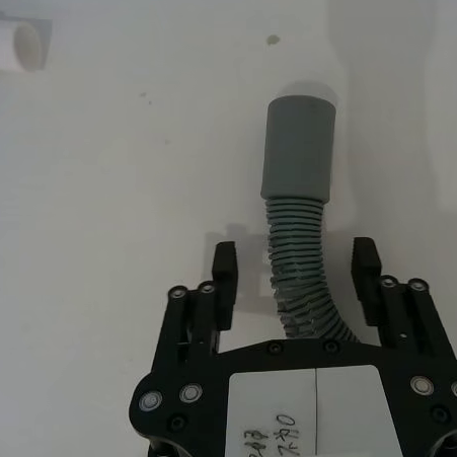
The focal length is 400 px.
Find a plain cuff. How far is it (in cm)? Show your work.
Location: (299, 148)
Endpoints: (295, 197), (302, 96)
Apparent size = sqrt((302 - 295)**2 + (197 - 96)**2) = 101 px
Actual size ~ 3.6 cm
Distance from the camera = focal length * actual size / apparent size = 400 * 3.6 / 101 = 14.3 cm
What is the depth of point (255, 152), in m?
0.165
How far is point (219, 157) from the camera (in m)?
0.167
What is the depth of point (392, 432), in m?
0.093
